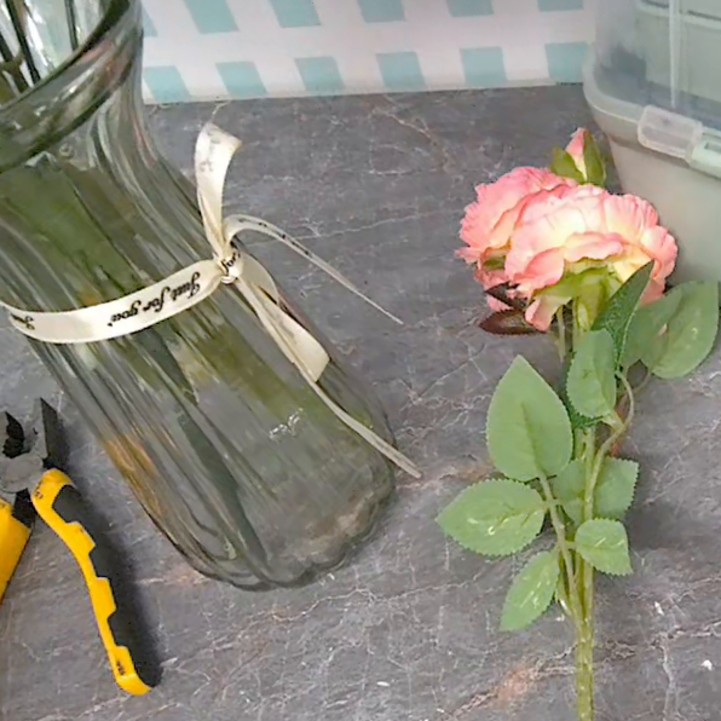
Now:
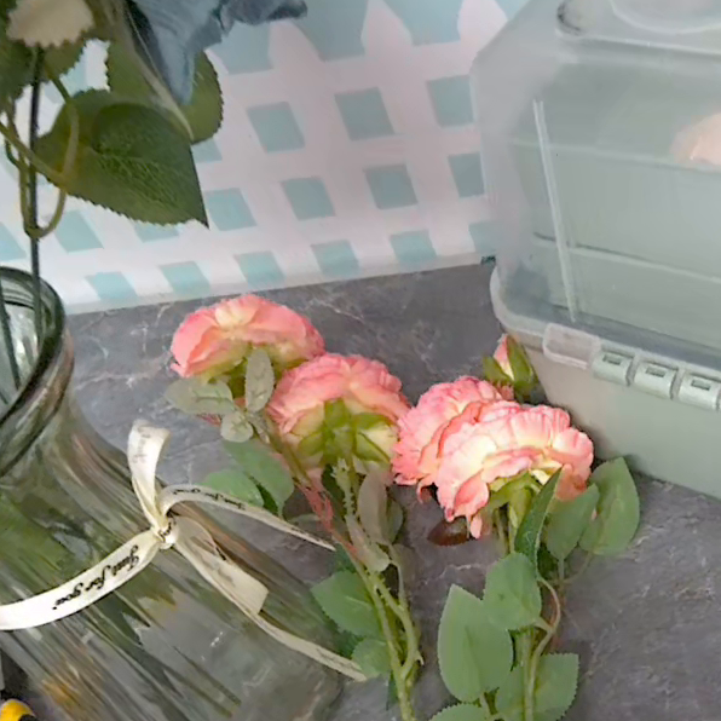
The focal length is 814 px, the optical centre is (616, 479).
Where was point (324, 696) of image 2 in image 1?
[375, 493]
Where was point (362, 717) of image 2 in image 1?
[411, 521]
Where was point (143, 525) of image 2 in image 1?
[205, 253]
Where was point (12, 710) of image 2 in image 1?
[55, 479]
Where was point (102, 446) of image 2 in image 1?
[168, 168]
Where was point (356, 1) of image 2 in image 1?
out of view
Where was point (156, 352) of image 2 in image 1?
hidden
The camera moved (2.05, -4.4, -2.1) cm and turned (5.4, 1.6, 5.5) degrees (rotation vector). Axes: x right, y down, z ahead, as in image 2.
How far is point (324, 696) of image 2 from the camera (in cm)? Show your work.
Match in image 1: (375, 493)
Lens distortion: small, but non-square pixels can throw off triangulation
Depth by eye ≈ 36.2 cm
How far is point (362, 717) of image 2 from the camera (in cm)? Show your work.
Match in image 1: (411, 521)
Lens distortion: small, but non-square pixels can throw off triangulation
Depth by eye ≈ 39.0 cm
